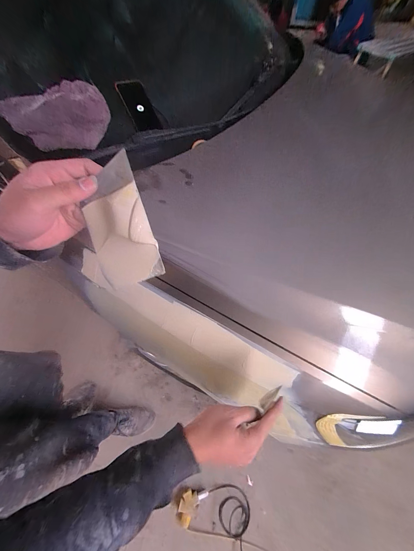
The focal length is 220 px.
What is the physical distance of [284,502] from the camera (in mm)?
964

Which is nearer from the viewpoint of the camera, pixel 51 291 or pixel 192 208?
pixel 192 208

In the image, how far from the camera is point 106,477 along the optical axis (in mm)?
293

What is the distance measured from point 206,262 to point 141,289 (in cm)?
15.7

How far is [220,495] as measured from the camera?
3.223 feet

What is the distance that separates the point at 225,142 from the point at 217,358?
58.7cm

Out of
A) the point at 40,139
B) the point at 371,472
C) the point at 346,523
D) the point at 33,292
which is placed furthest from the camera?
the point at 33,292

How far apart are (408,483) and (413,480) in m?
0.02

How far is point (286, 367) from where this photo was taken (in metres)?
0.45

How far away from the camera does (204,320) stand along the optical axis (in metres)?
0.47

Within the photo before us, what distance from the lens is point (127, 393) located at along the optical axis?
1200mm

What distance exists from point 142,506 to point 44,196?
14.84 inches

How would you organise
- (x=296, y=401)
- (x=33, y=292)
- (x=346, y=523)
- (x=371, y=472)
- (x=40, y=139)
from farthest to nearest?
(x=33, y=292)
(x=371, y=472)
(x=346, y=523)
(x=40, y=139)
(x=296, y=401)

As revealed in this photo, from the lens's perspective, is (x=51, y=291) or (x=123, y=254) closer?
(x=123, y=254)

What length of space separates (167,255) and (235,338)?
232mm

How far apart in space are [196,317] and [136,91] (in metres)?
0.64

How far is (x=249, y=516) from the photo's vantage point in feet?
3.10

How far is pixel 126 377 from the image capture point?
1.25 m

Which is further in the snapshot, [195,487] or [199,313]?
[195,487]

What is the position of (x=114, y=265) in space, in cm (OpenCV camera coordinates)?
(-10.4, -1.2, 24.6)

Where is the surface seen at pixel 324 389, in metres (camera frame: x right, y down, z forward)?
(0.238, 0.230, 0.443)

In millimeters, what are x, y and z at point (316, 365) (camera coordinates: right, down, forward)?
(223, 183, 446)

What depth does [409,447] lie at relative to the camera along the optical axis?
1065 mm
